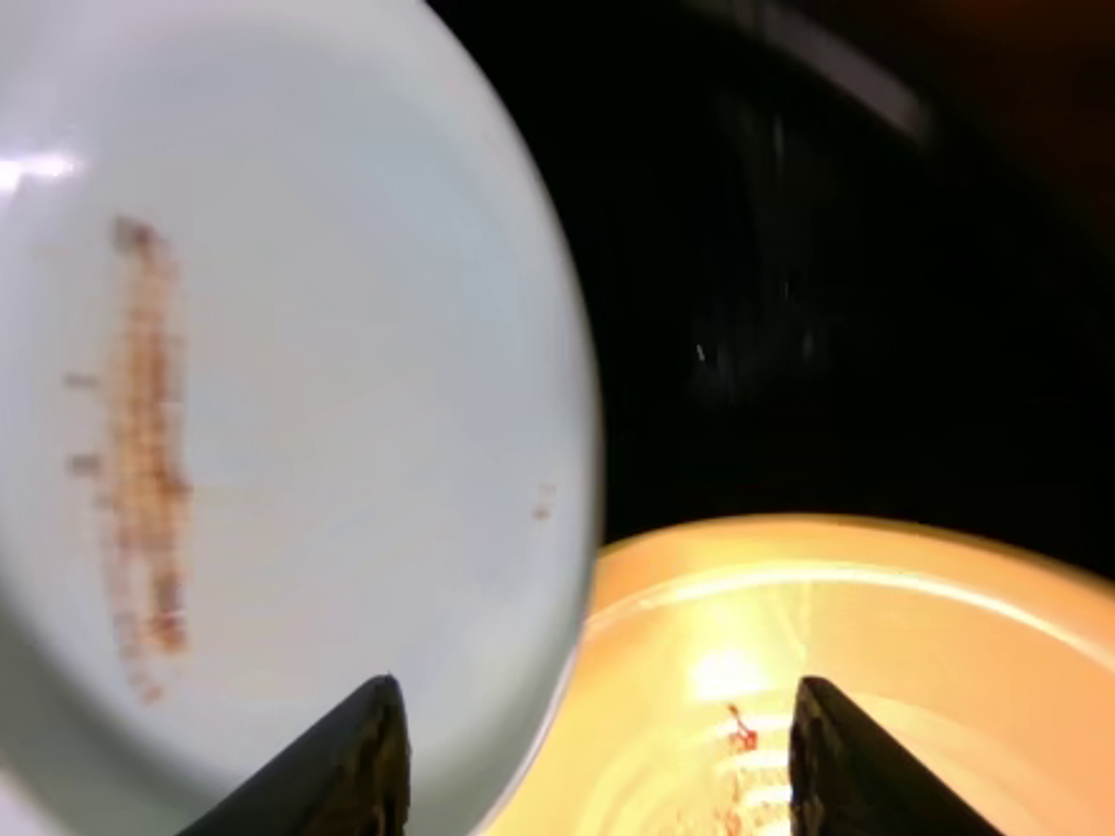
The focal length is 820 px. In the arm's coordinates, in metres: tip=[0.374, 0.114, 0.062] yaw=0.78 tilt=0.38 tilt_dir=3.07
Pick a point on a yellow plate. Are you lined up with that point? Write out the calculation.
Yellow plate: at (975, 706)
Spot straight below the gripper: (662, 608)
Gap right in the picture: about 0.051 m
Gap up in the picture: about -0.012 m
Picture right, in the arm's axes = (cos(yaw), sin(yaw)) = (cos(0.78), sin(0.78)) = (0.711, 0.703)
Picture up, in the arm's axes = (-sin(yaw), cos(yaw)) = (-0.703, 0.711)
Move = gap right * picture right + gap up * picture up = 0.051 * (0.711, 0.703) + (-0.012) * (-0.703, 0.711) = (0.045, 0.027) m
New position = tip + move = (0.374, 0.114) + (0.045, 0.027) = (0.419, 0.141) m
Length of the move = sqrt(0.045^2 + 0.027^2) = 0.052 m
Lined up (within 0.02 m)? 0.052 >= 0.02, so no
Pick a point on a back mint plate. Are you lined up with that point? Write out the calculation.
Back mint plate: at (195, 431)
Spot straight below the gripper: (662, 608)
Gap right in the picture: about -0.100 m
Gap up in the picture: about 0.027 m
Picture right, in the arm's axes = (cos(yaw), sin(yaw)) = (cos(0.78), sin(0.78)) = (0.711, 0.703)
Picture up, in the arm's axes = (-sin(yaw), cos(yaw)) = (-0.703, 0.711)
Move = gap right * picture right + gap up * picture up = -0.100 * (0.711, 0.703) + 0.027 * (-0.703, 0.711) = (-0.090, -0.051) m
New position = tip + move = (0.374, 0.114) + (-0.090, -0.051) = (0.284, 0.063) m
Length of the move = sqrt((-0.090)^2 + (-0.051)^2) = 0.103 m
Lined up (within 0.02 m)? 0.103 >= 0.02, so no
